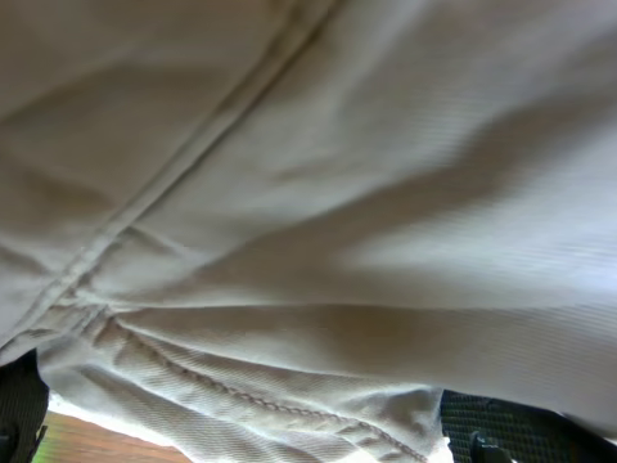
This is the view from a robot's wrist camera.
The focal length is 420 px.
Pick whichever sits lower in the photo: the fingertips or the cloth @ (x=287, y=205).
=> the fingertips
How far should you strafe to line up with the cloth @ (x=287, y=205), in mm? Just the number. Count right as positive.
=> 8
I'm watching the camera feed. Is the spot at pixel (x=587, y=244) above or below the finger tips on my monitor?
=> above
